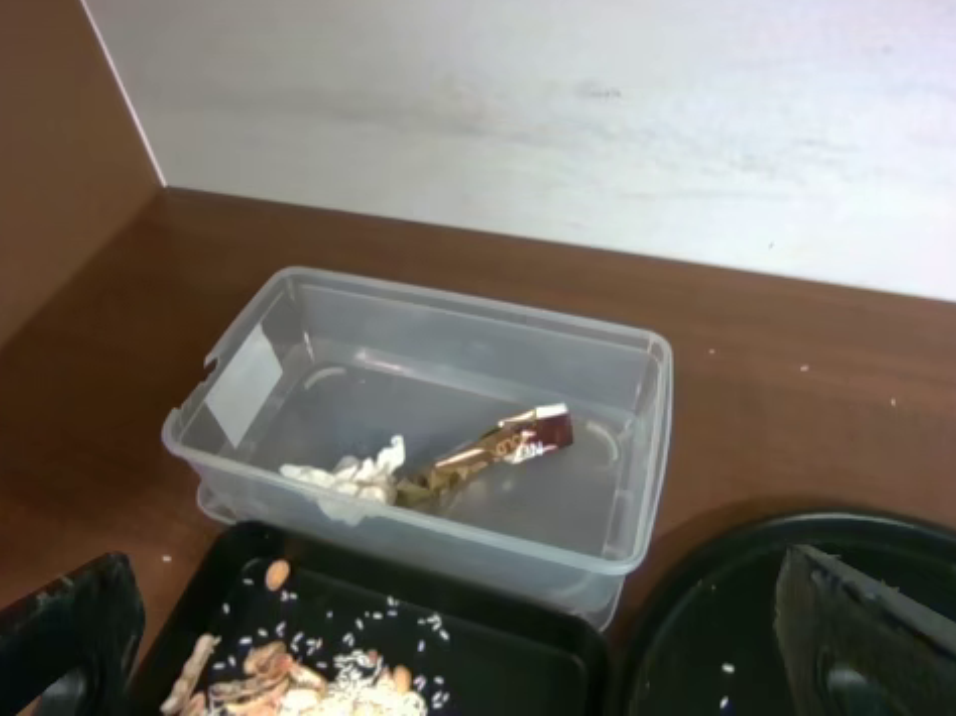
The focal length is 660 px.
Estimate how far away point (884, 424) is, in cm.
53.1
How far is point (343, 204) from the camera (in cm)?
75.1
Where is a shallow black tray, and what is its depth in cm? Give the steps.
Location: (517, 662)
Opposite edges: (170, 618), (580, 619)
Span in pixels = √((580 - 170)² + (619 - 618)²) = 410 px
Physical span ≈ 26.1 cm
Distance = focal length × physical span / span in pixels = 660 × 26.1 / 410 = 42.0 cm
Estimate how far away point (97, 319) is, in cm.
65.8
